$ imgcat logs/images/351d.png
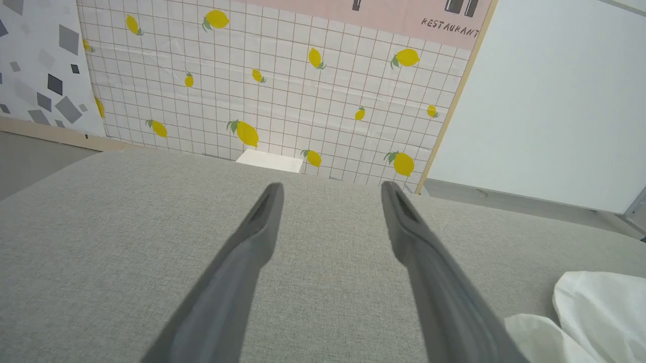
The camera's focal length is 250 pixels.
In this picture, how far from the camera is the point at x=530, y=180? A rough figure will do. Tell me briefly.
Roughly 1129 mm from the viewpoint.

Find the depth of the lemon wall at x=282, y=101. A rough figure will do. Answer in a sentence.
I'd say 850 mm.

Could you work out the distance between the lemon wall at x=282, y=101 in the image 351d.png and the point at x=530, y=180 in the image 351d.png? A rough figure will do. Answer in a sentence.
It comes to 1181 mm.

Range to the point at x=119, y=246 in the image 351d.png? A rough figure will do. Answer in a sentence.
It's about 232 mm away.

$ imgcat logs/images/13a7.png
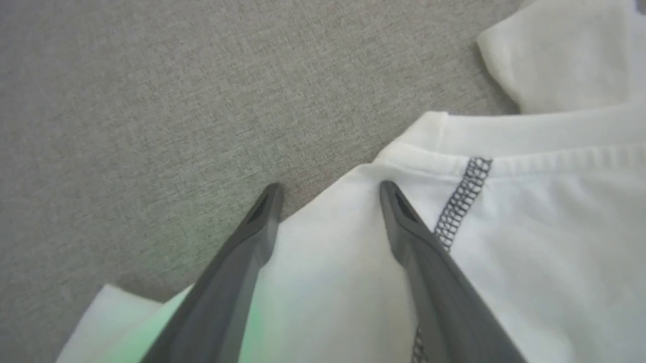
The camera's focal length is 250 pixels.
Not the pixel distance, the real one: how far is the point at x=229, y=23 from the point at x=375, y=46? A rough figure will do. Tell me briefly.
About 62 mm, straight-line.

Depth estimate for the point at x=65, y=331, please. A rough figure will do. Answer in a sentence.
It's 90 mm away.

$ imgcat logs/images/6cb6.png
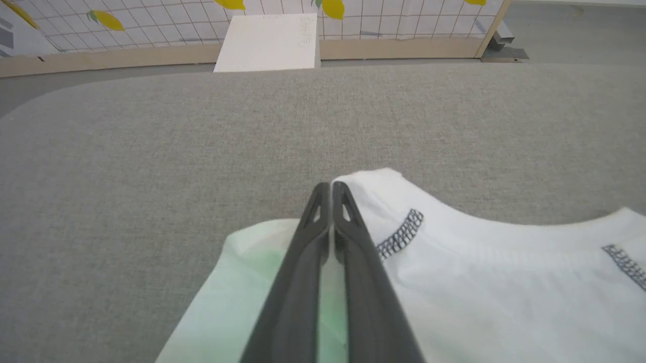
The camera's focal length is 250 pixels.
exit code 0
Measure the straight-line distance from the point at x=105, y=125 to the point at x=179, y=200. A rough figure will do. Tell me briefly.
Around 109 mm, point to point.

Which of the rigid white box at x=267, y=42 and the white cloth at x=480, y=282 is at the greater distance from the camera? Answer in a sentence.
The rigid white box is the more distant one.

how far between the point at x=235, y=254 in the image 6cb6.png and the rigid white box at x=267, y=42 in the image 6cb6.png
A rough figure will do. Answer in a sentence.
It's about 577 mm.

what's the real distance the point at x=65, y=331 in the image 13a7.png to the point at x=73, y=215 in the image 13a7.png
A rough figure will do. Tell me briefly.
~46 mm

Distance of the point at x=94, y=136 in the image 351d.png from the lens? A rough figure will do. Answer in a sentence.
It's about 965 mm away.

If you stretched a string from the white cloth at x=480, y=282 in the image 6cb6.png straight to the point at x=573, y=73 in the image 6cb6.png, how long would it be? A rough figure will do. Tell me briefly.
194 mm or so.

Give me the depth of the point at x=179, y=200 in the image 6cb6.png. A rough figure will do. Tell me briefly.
Roughly 150 mm from the viewpoint.

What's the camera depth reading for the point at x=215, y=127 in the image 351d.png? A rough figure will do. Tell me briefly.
Somewhere near 912 mm.

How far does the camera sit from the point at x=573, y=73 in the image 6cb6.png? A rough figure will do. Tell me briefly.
Somewhere near 188 mm.

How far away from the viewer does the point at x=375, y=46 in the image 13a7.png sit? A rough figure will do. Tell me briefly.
Roughly 99 mm.

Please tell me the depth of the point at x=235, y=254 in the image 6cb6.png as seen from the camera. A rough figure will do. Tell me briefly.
Around 125 mm.

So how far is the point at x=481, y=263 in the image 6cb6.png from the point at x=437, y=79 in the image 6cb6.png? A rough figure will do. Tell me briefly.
Around 137 mm, point to point.

